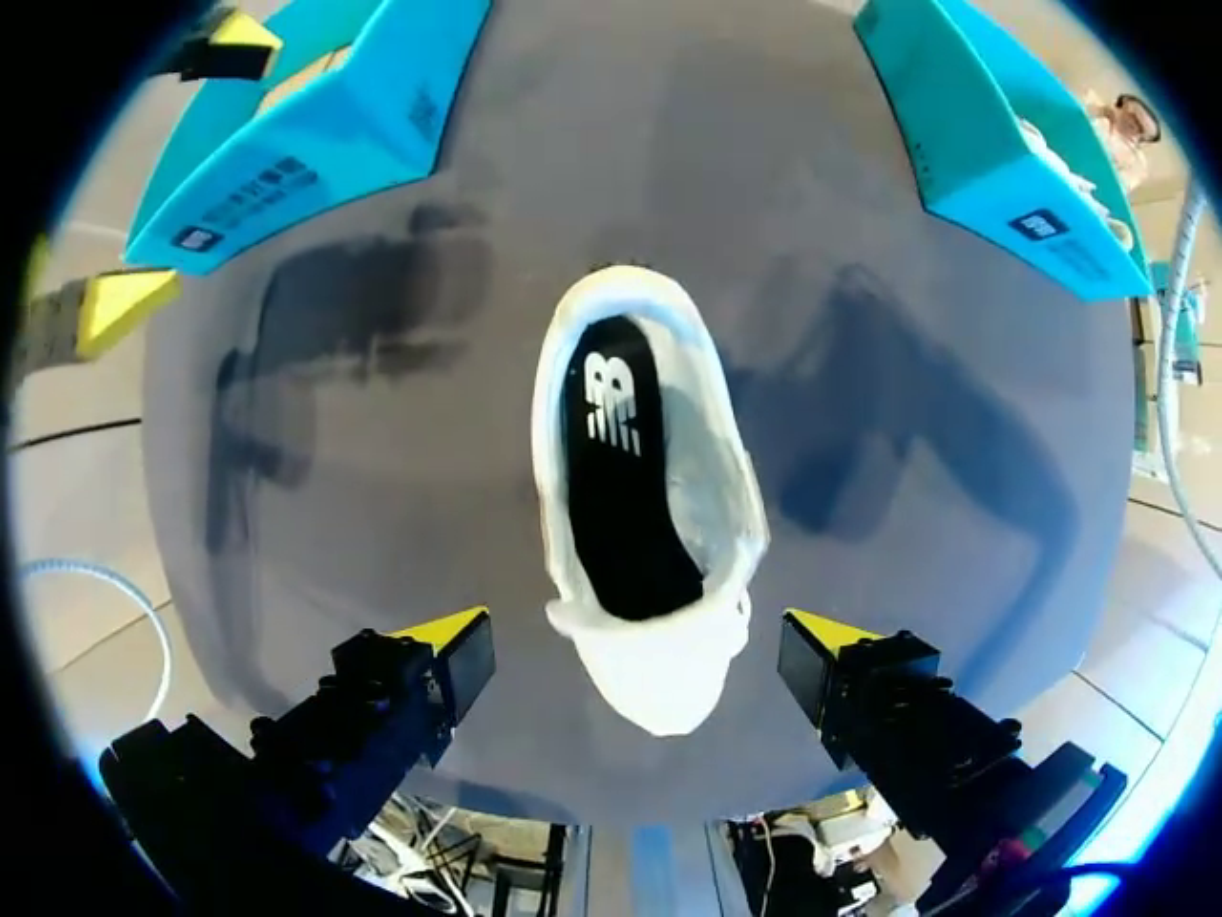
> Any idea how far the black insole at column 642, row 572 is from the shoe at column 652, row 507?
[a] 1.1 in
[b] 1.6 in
[b]
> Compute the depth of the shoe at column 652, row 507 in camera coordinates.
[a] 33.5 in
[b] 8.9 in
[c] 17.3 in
[b]
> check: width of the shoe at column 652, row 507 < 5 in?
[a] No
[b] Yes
[b]
